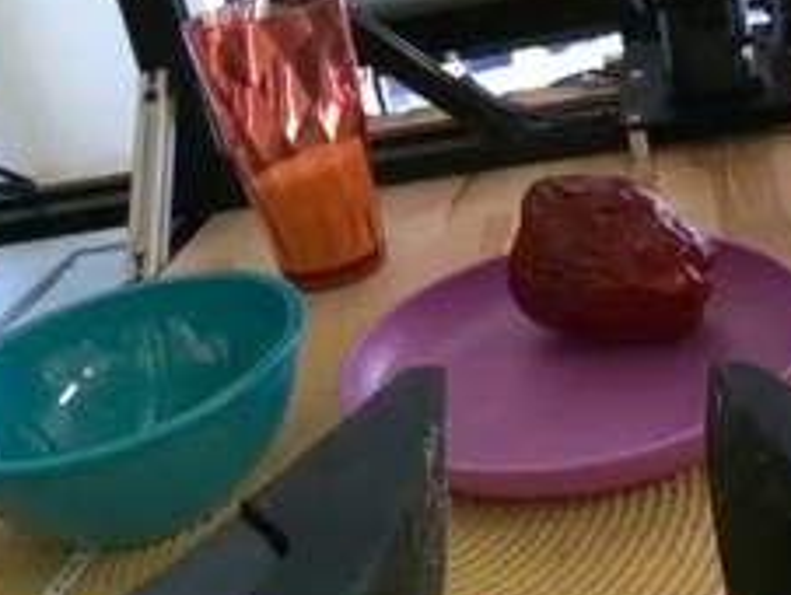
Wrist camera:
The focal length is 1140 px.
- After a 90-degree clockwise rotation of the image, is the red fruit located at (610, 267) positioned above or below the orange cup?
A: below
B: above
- A
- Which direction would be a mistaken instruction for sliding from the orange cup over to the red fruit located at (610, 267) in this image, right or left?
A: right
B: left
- B
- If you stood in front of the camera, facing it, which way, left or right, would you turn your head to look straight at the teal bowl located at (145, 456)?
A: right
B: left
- A
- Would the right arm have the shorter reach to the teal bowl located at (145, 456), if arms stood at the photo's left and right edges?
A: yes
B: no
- B
